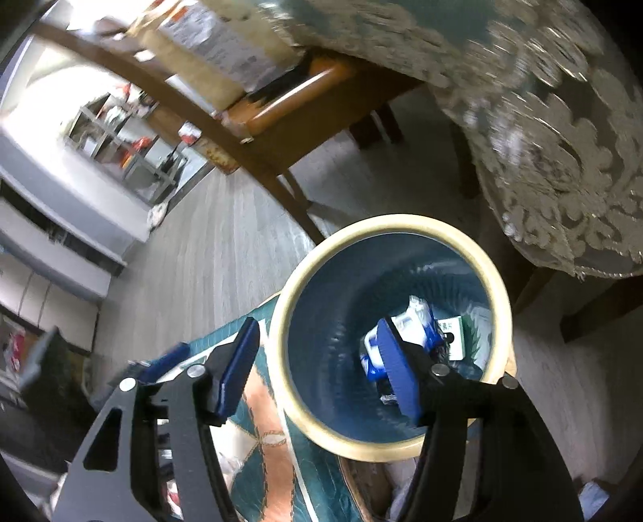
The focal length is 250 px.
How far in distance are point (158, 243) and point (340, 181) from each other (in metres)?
1.390

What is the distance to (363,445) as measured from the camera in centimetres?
17.8

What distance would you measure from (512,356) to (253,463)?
12.95 inches

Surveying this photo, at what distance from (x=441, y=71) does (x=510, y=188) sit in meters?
0.103

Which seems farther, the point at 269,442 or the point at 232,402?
the point at 269,442

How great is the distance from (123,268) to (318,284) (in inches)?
96.96

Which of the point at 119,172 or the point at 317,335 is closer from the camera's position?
the point at 317,335

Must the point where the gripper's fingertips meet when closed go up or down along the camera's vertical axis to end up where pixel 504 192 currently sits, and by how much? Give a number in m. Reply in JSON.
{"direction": "up", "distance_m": 0.091}

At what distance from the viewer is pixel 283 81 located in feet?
0.757

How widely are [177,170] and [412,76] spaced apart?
2450mm

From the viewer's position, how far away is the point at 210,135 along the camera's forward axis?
239 mm

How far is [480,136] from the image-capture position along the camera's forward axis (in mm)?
126

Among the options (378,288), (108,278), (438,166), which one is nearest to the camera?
(378,288)

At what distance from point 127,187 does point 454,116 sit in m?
2.445

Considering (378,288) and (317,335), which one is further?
(378,288)

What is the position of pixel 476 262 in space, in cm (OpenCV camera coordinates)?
(15.0, 0.0, 20.1)

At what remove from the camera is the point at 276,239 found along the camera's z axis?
0.781 metres

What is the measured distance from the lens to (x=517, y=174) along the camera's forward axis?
0.106 metres

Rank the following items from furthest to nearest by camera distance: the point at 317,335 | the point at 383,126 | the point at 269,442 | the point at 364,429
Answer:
the point at 383,126
the point at 317,335
the point at 269,442
the point at 364,429

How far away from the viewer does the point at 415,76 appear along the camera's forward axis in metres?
0.159

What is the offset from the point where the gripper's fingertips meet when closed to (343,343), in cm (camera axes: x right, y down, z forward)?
(3.8, 9.6, 25.8)

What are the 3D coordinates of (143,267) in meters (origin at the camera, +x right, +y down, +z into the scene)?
(-1.278, 0.032, 1.471)

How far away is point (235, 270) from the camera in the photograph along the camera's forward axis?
82.4 cm

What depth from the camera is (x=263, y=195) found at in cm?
95.8

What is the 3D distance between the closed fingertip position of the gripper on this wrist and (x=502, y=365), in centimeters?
15.6

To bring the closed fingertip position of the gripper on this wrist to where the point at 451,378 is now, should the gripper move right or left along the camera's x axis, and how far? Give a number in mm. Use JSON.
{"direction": "right", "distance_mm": 45}

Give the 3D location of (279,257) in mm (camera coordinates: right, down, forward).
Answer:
(-118, -17, 737)
